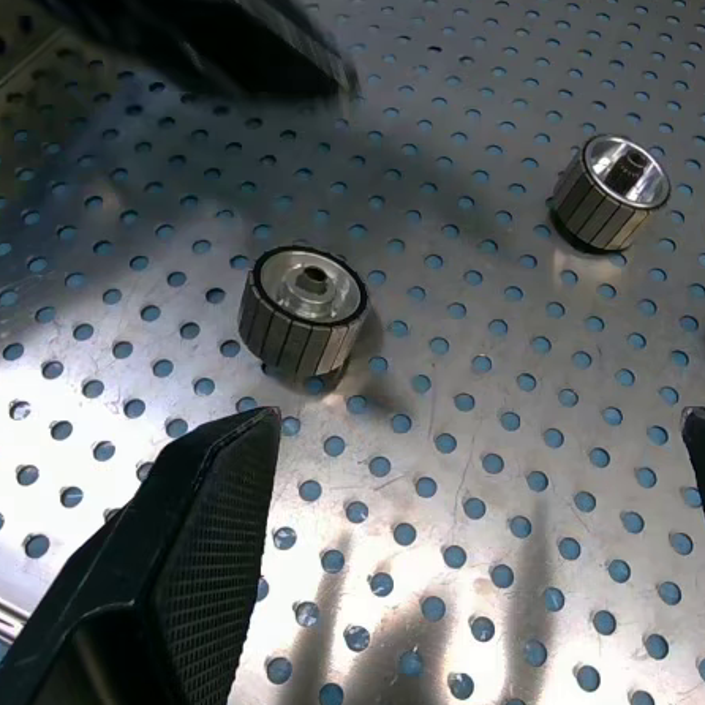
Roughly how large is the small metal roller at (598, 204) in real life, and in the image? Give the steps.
True size ≈ 3.9 cm
Endpoints: (570, 238), (644, 150)
Size in the image = sqrt((644 - 570)^2 + (238 - 150)^2) = 115 px
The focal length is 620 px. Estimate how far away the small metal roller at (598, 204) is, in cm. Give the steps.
Distance = focal length * true size / size in the image = 620 * 3.9 / 115 = 21.0 cm
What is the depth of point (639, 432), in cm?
19.8
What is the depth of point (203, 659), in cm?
6.8
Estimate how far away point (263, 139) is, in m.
0.242
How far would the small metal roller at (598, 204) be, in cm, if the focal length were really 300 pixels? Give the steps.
Distance = focal length * true size / size in the image = 300 * 3.9 / 115 = 10.2 cm
